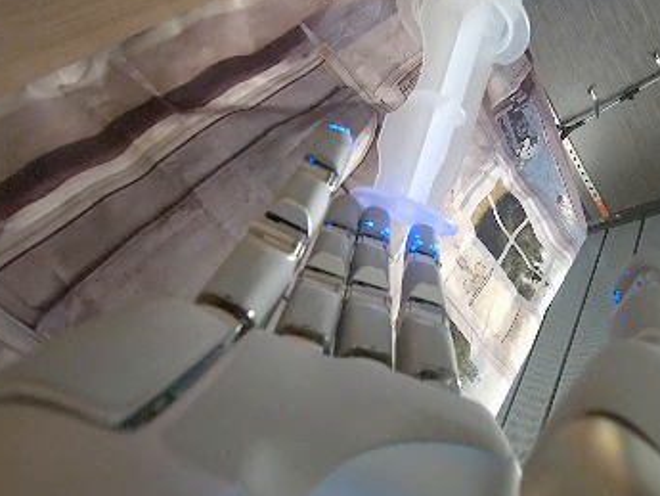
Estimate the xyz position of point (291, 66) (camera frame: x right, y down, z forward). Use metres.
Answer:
(-0.055, -0.278, 0.736)

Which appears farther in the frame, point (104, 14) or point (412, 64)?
point (412, 64)

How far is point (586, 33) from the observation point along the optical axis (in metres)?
1.702

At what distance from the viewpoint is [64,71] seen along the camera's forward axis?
569mm

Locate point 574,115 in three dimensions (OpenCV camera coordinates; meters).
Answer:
(1.211, -0.605, 1.924)

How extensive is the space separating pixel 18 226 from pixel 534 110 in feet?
3.351

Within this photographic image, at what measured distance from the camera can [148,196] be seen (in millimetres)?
538

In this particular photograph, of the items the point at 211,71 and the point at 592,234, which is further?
the point at 592,234

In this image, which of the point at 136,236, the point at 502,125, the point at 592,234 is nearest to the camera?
the point at 136,236

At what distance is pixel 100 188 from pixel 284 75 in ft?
1.077

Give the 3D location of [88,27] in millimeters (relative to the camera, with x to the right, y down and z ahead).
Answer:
(-255, -222, 531)

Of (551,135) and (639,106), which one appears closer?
(551,135)

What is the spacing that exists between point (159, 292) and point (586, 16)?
197.5 centimetres

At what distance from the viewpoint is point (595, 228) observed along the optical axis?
2.168m

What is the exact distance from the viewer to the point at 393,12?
843 millimetres

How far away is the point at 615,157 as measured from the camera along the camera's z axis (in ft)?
6.285

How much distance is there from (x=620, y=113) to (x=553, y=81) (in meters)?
0.343

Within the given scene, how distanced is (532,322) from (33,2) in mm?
923

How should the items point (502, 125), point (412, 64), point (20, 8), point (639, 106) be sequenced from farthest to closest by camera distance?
point (639, 106) > point (502, 125) > point (412, 64) > point (20, 8)

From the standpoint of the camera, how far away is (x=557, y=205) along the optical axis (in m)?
1.036

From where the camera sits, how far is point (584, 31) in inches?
67.01

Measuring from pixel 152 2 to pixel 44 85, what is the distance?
5.89 inches

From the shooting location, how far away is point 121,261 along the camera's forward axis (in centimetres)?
50.3
